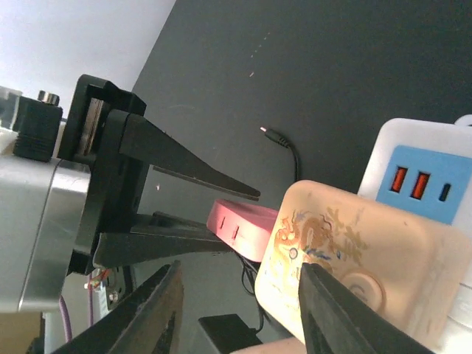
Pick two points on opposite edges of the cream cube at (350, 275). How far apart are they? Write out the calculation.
Actual size ≈ 7.5 cm
Edge pixels: (267, 247), (450, 309)
Size in the image = √((450 − 267)² + (309 − 247)²) = 193 px
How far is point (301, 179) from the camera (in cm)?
22.0
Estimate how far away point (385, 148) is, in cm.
15.0
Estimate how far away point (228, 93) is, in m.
0.308
